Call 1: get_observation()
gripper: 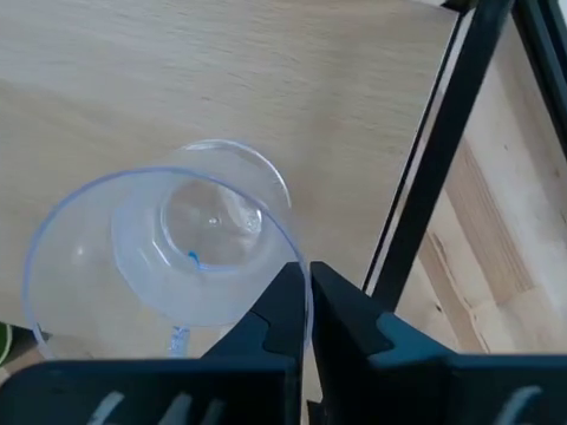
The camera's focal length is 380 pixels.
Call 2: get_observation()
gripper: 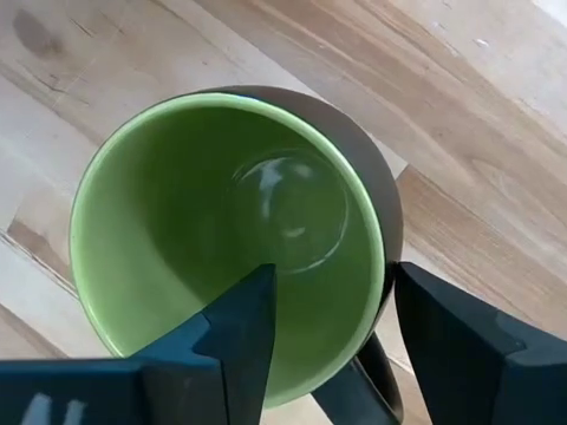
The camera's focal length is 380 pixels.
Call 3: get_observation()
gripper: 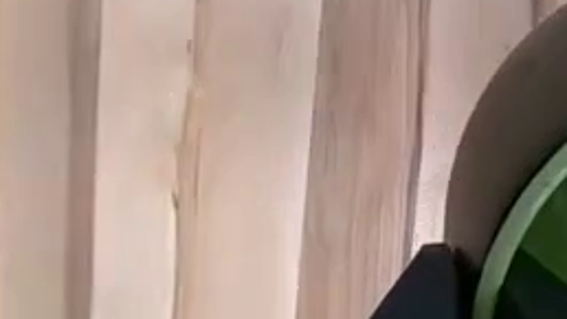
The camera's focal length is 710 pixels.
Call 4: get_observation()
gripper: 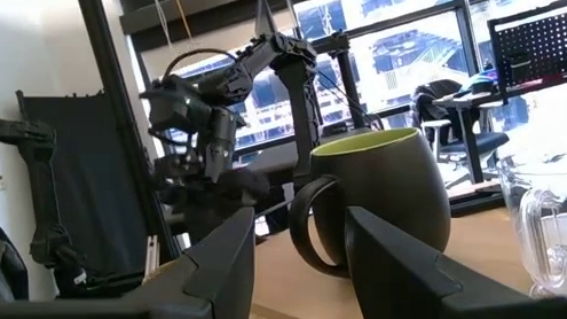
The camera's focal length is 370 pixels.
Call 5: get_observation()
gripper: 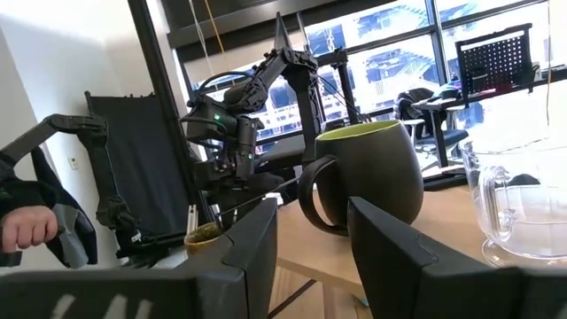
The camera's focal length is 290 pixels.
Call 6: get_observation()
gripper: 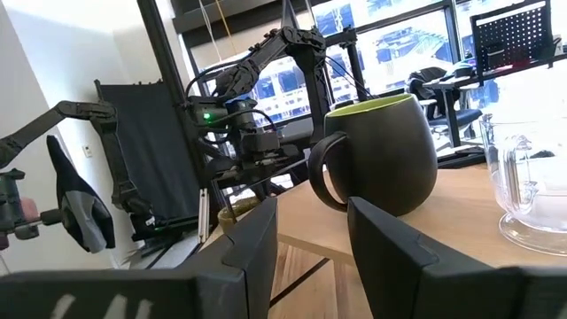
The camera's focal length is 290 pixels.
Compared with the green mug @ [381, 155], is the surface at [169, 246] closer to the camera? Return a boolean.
False
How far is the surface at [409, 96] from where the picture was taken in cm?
26.3 centimetres.
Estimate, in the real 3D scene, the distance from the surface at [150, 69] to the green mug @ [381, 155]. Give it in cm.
367.6 centimetres.
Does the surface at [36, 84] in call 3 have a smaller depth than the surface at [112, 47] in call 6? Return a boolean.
True
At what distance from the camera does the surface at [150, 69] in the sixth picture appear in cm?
332.7 centimetres.
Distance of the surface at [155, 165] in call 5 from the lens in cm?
310.6 centimetres.
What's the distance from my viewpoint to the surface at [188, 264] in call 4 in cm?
6.8 centimetres.
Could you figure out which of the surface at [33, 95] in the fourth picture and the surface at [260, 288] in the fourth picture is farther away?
The surface at [33, 95] in the fourth picture.
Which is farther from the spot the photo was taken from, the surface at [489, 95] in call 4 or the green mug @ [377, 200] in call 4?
The surface at [489, 95] in call 4.
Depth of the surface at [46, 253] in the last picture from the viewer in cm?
293.2 centimetres.
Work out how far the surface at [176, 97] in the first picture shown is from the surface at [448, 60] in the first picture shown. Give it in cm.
11.8 centimetres.
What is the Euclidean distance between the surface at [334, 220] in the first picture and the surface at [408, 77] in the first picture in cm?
7.0 centimetres.
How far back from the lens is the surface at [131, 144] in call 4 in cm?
74.6 centimetres.
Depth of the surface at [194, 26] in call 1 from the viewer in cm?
15.9 centimetres.
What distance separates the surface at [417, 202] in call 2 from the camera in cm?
18.8 centimetres.
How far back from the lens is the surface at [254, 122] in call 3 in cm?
28.5 centimetres.
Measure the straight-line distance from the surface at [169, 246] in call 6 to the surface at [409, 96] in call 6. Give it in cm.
354.3 centimetres.
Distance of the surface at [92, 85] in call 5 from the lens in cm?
304.5 centimetres.
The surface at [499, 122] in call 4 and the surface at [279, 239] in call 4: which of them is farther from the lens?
The surface at [499, 122] in call 4.
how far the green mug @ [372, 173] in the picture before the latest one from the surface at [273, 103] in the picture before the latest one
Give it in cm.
332.2 centimetres.
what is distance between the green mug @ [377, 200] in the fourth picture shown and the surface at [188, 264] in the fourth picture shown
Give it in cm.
20.2 centimetres.
